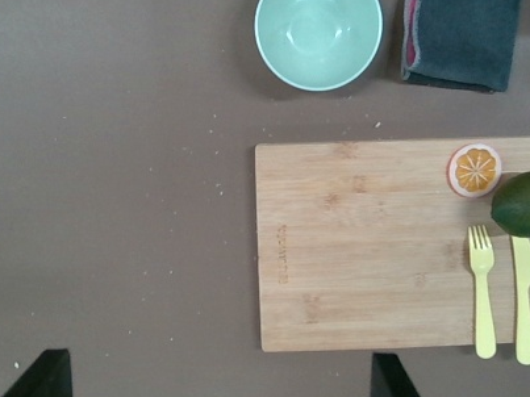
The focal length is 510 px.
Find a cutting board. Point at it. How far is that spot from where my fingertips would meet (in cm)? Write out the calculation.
Where the fingertips would meet: at (226, 365), depth ≈ 16.4 cm
Cutting board: at (363, 222), depth ≈ 55.2 cm
Ahead = object depth - fingertip depth = 55.2 - 16.4 = 38.8 cm
Right of the fingertips ≈ 12.3 cm
Down from the fingertips ≈ -1.3 cm
Total distance = √(ahead² + right² + down²) = √(38.8² + 12.3² + (-1.3)²) = 40.7 cm
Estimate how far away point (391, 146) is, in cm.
53.6
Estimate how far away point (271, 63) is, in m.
0.487
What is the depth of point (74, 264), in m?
0.575
